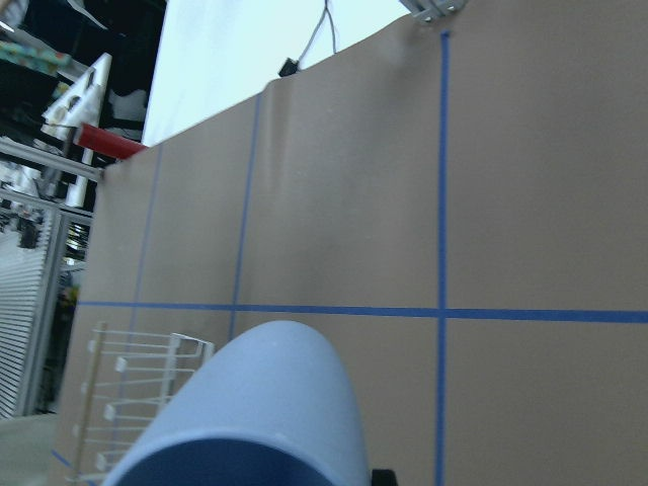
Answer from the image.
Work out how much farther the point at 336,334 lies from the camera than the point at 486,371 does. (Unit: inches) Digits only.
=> 5.9
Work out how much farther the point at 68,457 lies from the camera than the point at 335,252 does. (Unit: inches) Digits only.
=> 21.1
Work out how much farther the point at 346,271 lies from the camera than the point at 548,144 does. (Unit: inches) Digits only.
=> 6.2
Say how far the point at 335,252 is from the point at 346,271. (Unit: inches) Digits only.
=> 1.5
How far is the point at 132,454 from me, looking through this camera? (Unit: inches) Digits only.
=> 4.5
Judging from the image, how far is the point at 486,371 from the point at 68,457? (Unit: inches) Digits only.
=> 45.8
